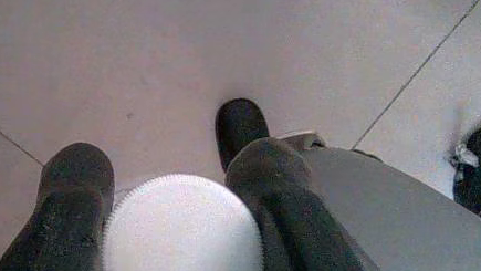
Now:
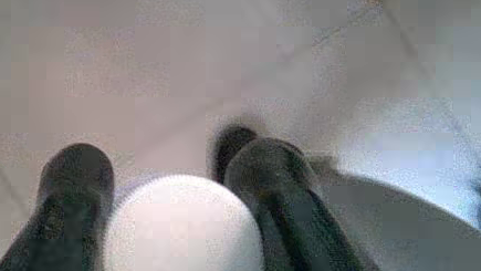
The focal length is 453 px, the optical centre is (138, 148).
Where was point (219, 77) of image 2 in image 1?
[373, 92]
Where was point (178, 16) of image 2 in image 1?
[310, 49]
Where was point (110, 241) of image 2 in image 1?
moved
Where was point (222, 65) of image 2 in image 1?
[372, 79]
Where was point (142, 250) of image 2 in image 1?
moved
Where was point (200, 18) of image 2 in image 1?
[333, 43]
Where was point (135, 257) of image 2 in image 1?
moved
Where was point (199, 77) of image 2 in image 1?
[353, 99]
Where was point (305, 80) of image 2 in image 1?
[460, 61]
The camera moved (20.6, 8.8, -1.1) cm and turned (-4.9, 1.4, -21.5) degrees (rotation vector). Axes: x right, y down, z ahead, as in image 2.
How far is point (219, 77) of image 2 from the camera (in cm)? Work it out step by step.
In image 1: (373, 92)
Lens distortion: small
Without the rotation = (373, 92) rotated by (4.9, -1.4, 21.5) degrees = (372, 142)
Disparity in x = 372 - 219 = 153 px
Pixels from centre = 372 - 138 = 234 px
Depth = (focal length × move right - pixels from centre × move ahead) / disparity = (453 × 20.6 - 234 × (-1.1)) / 153 = (9331.8 - (-257.4)) / 153 = 9589.2 / 153 = 62.7 cm
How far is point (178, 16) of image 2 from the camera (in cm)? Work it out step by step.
In image 1: (310, 49)
Lens distortion: small
Without the rotation = (310, 49) rotated by (4.9, -1.4, 21.5) degrees = (332, 79)
Disparity in x = 332 - 178 = 154 px
Pixels from centre = 332 - 138 = 194 px
Depth = (focal length × move right - pixels from centre × move ahead) / disparity = (453 × 20.6 - 194 × (-1.1)) / 154 = (9331.8 - (-213.4)) / 154 = 9545.2 / 154 = 62.0 cm
